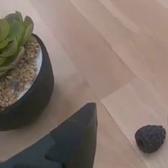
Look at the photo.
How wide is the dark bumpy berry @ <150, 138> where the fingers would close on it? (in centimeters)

approx. 2.8 cm

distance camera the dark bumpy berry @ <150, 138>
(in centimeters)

approx. 20.1 cm

